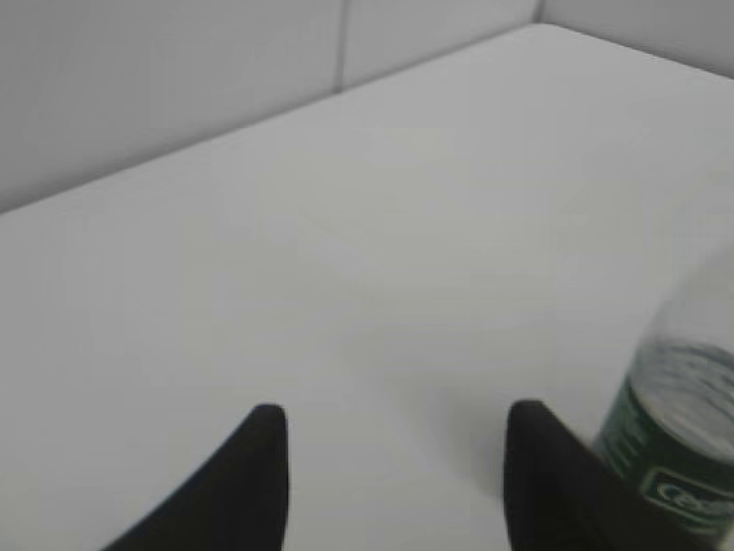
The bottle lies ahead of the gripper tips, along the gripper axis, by 81 millimetres.
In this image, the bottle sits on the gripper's right.
